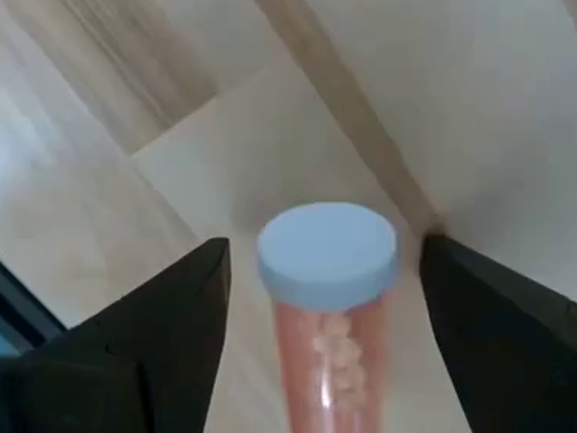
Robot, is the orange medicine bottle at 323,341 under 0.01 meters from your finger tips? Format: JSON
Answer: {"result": false}
